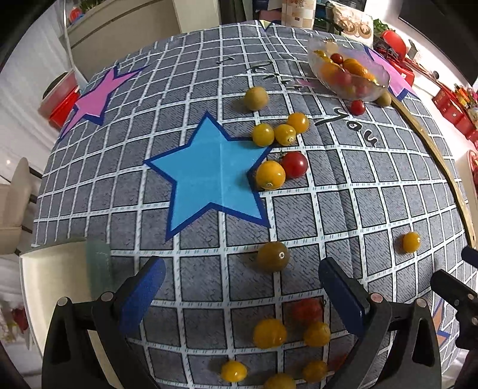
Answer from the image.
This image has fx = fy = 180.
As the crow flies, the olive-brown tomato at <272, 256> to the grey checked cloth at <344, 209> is 0.079 metres.
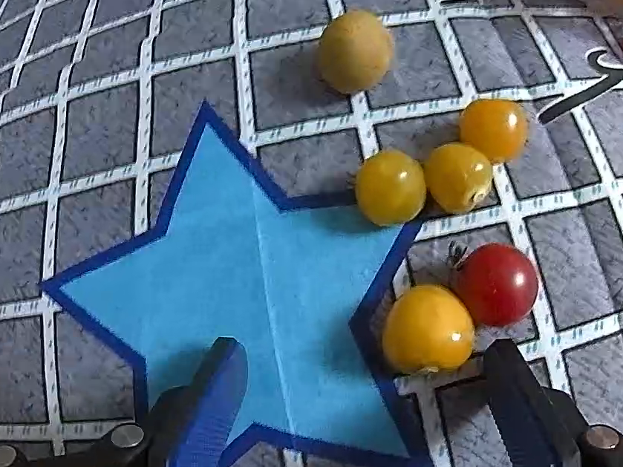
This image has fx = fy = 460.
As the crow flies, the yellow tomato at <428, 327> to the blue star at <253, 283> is 0.054 metres.
